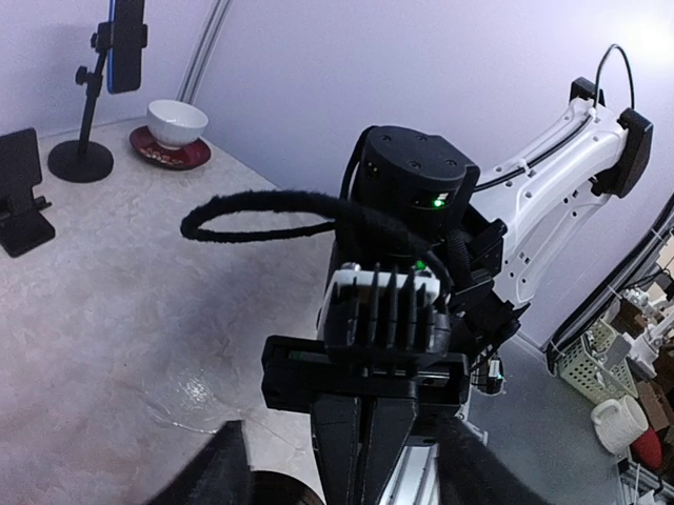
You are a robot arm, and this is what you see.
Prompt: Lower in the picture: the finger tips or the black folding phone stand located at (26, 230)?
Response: In the picture, the finger tips appear lower than the black folding phone stand located at (26, 230).

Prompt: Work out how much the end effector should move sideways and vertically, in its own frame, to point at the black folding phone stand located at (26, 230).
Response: Aligning the claw with the black folding phone stand located at (26, 230) in the gripper's frame takes 369 mm left and 35 mm down.

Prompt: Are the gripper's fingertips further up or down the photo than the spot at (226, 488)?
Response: In the photo, the gripper's fingertips appear further up.

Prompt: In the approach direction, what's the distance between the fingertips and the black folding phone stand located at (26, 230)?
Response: I'd say 250 mm.

